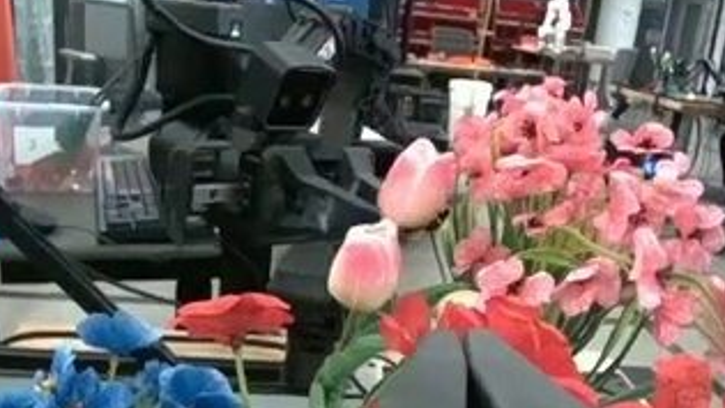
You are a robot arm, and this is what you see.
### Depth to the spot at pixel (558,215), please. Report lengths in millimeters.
382 millimeters

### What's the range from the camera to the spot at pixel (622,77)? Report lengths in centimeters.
555.4 centimeters

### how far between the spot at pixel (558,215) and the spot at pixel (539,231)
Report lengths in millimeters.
12 millimeters

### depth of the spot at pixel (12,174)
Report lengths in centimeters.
125.7 centimeters

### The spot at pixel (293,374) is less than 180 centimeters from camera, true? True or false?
True

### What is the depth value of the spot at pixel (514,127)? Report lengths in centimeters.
43.1 centimeters

